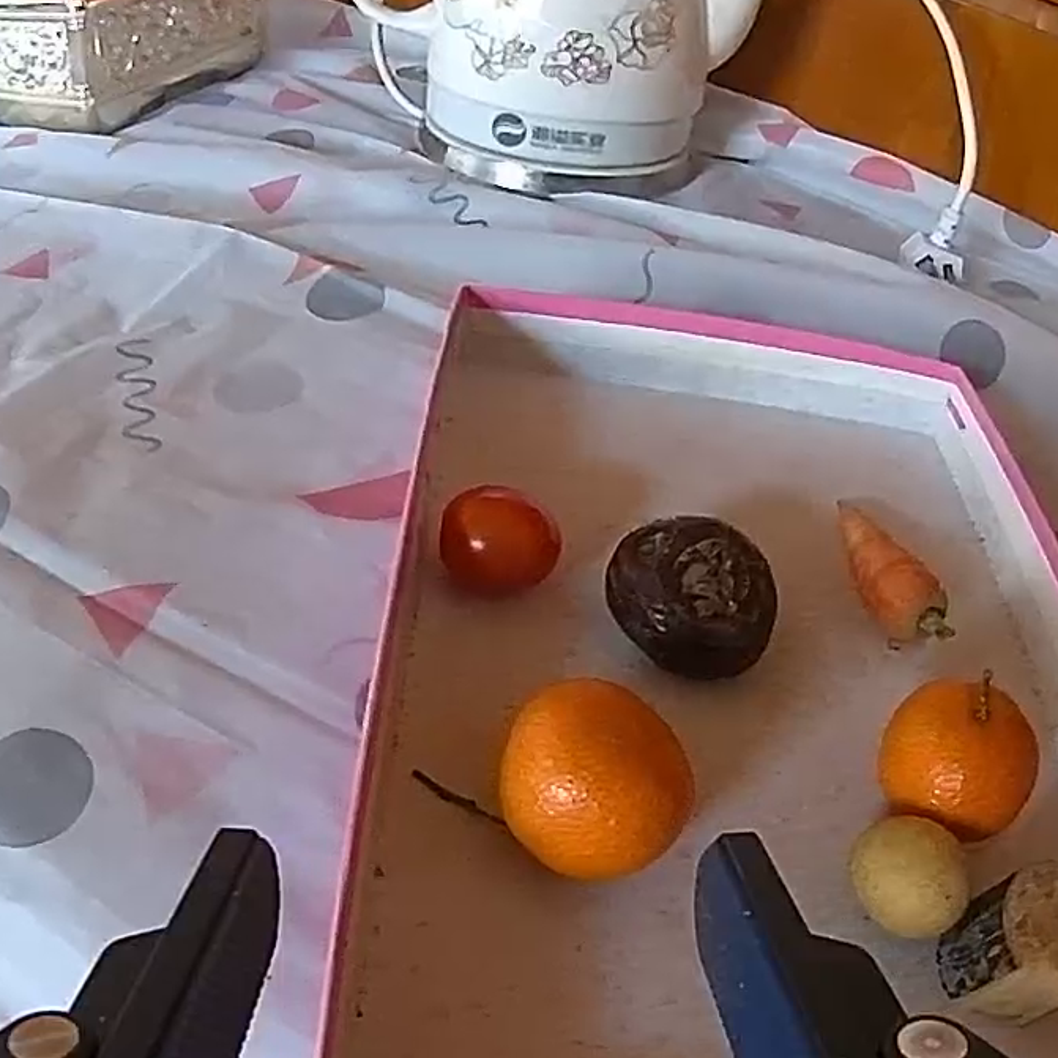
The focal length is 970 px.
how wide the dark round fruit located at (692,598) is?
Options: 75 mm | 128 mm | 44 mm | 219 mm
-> 44 mm
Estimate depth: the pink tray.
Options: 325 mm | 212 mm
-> 325 mm
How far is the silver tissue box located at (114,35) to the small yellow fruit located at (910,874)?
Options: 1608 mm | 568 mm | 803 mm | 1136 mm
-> 568 mm
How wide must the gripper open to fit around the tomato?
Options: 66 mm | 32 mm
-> 32 mm
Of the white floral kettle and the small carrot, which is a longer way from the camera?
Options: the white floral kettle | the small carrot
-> the white floral kettle
